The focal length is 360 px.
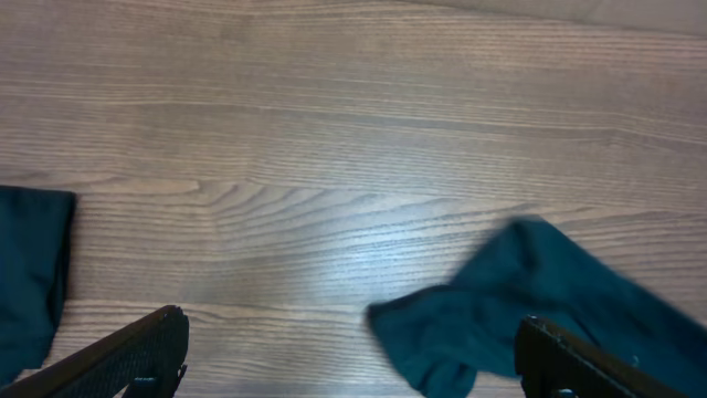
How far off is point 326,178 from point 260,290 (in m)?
0.13

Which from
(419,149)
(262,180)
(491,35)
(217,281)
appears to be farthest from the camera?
(491,35)

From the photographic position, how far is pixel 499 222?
40.3 cm

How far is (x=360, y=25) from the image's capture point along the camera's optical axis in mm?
443

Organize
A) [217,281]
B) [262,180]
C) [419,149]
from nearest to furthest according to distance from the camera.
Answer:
1. [217,281]
2. [262,180]
3. [419,149]

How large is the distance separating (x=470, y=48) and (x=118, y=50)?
1.366 feet

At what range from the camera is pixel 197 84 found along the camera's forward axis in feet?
1.32

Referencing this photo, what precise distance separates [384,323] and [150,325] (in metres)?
0.31

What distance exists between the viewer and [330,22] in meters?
0.44

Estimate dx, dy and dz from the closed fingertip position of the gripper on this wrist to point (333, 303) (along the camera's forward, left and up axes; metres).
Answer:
(0.268, 0.021, -0.071)

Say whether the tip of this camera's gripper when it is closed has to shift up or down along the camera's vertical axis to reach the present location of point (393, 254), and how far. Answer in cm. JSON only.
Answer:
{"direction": "down", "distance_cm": 2.4}

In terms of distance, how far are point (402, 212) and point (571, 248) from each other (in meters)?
0.19

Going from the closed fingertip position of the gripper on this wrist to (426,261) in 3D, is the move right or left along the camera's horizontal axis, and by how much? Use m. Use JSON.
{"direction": "right", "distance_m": 0.078}

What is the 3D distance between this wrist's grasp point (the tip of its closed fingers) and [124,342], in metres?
0.05

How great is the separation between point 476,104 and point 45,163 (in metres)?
0.48

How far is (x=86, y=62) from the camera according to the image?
0.39 metres

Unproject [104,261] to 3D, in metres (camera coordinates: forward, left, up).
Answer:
(0.348, 0.245, -0.060)

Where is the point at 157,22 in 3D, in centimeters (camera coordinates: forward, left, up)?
(41.4, 23.0, 20.6)

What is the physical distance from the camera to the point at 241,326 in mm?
348

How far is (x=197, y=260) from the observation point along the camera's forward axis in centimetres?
35.8

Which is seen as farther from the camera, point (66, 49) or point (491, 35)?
point (491, 35)

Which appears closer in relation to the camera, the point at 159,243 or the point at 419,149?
the point at 159,243

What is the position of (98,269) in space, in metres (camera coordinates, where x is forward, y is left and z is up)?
(0.346, 0.249, -0.067)

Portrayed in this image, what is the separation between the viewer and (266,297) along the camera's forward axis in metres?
0.36

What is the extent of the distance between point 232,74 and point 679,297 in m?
0.57

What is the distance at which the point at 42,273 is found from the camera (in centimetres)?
29.7

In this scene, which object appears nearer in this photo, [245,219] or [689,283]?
[245,219]
